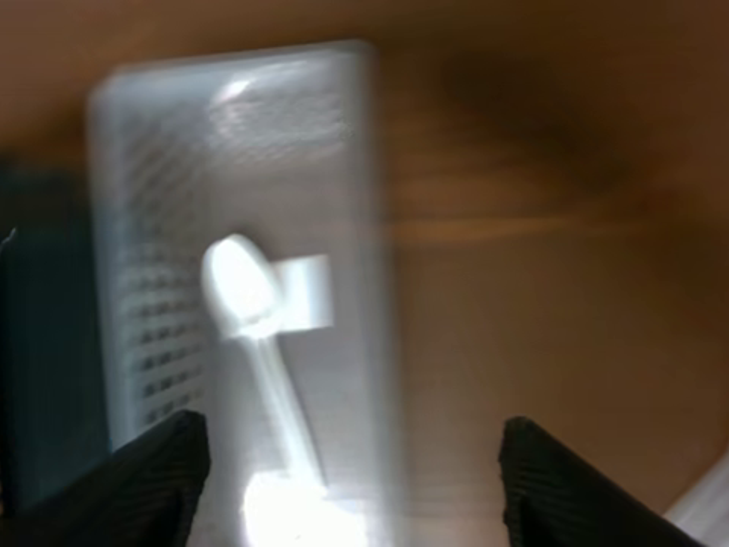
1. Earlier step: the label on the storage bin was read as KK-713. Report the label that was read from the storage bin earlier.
KK-713
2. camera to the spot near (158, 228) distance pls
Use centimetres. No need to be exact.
27 cm.
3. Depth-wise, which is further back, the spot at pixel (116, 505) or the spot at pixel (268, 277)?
The spot at pixel (268, 277).
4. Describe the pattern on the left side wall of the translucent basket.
The wall has rows of small, evenly spaced holes or slots.
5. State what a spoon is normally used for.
A spoon is normally used for eating, stirring or scooping food.
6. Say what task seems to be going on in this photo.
The gripper seems to be picking up a white spoon from a basket or placing it there.
